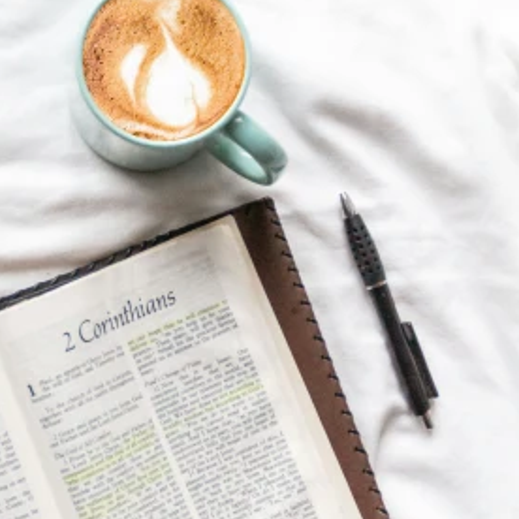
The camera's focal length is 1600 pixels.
I want to know how far the open book seen at <29, 514> is from the camera. (in centimeters) Use a full sentence.
Answer: The camera is 85.7 cm from the open book seen at <29, 514>.
Tell me the distance between the camera and the right page of book seen at <185, 452>. (in centimeters) Tell me briefly.
Answer: Somewhere near 87.3 cm.
What's the camera's distance to the blue-green glazed mug seen at <172, 153> in centimeters? Tell me briefly.
Answer: Roughly 83.7 cm from the viewpoint.
